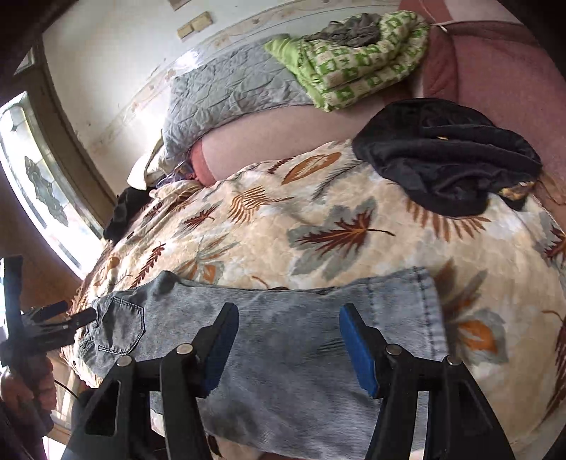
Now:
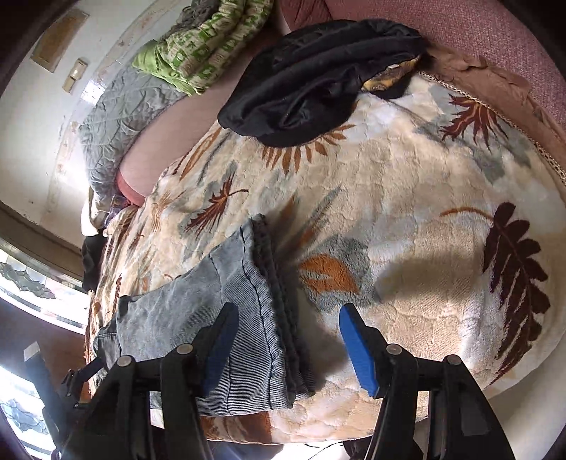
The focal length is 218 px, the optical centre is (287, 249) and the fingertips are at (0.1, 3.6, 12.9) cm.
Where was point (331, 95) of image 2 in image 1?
[479, 186]
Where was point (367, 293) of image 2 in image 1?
[502, 355]
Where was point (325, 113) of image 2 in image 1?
[475, 201]
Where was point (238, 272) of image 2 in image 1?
[417, 316]
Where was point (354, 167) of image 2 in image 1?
[495, 259]
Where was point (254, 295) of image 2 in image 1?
[426, 342]
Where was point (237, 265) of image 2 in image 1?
[407, 308]
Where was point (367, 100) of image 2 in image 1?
[498, 202]
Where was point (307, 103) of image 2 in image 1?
[463, 184]
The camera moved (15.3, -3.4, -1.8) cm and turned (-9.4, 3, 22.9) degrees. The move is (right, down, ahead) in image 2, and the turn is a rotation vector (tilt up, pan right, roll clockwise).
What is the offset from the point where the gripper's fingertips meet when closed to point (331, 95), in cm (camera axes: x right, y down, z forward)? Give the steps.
Same point in image 1: (479, 186)
Lens distortion: too large to triangulate
Depth ~ 22.1 cm
Right of the camera ~ 5.7 cm
Down from the camera ~ -19.6 cm
From the fingertips = (right, down, depth) - fingertips = (5.7, -19.6, 22.1) - (0.1, 3.6, 12.9) = (5.6, -23.2, 9.2) cm
Between the fingers? no
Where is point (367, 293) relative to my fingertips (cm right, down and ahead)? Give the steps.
Same point in image 1: (502, 355)
Lens distortion: too large to triangulate
Depth ~ 13.8 cm
Right of the camera ~ 5.4 cm
Down from the camera ~ 2.9 cm
From the fingertips = (right, down, depth) - fingertips = (5.4, 2.9, 13.8) - (0.1, 3.6, 12.9) = (5.3, -0.7, 0.9) cm
Between the fingers? no
